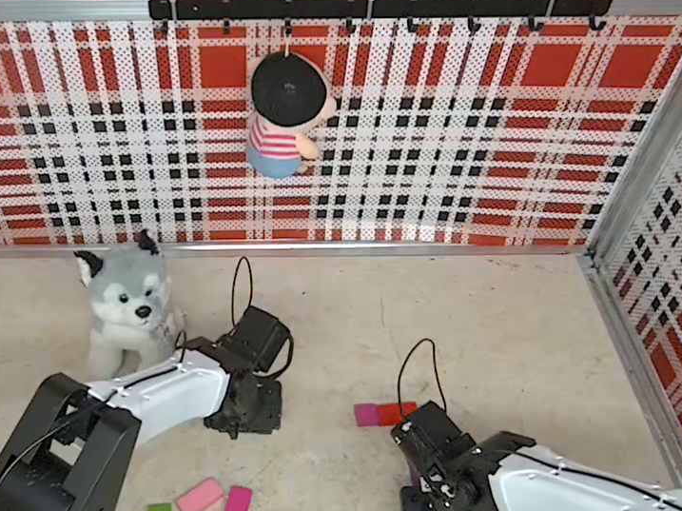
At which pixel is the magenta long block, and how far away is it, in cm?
(237, 508), 93.4 cm
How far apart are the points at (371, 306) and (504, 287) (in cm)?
24.0
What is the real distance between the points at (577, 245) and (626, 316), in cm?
15.3
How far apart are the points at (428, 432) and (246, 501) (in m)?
0.304
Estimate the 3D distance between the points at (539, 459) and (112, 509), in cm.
37.3
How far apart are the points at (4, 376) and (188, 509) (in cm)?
37.4
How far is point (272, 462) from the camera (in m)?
0.977
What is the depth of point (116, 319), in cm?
95.4
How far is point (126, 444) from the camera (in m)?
0.547
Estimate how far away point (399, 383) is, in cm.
77.9
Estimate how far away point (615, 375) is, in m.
1.073
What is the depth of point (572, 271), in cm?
121.0
